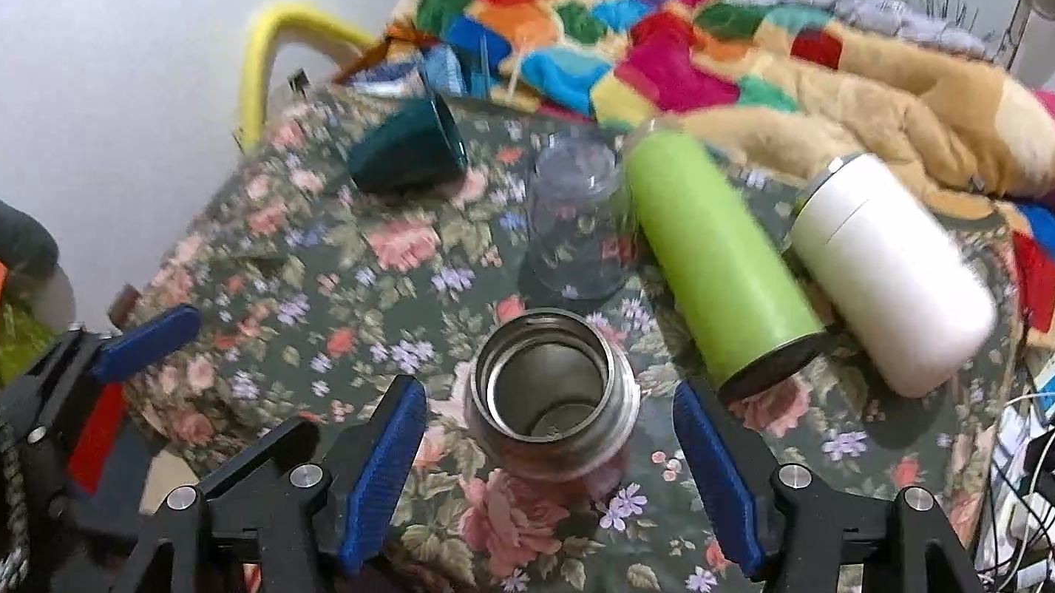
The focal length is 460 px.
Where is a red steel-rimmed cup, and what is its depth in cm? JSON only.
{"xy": [554, 399], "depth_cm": 15.7}
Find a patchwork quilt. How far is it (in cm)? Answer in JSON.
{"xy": [633, 27], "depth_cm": 67.5}
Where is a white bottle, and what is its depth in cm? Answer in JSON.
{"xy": [890, 271], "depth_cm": 19.5}
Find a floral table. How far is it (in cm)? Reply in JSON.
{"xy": [323, 293], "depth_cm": 33.1}
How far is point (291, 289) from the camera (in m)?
0.338
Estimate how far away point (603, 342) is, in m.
0.140
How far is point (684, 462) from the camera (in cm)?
22.8
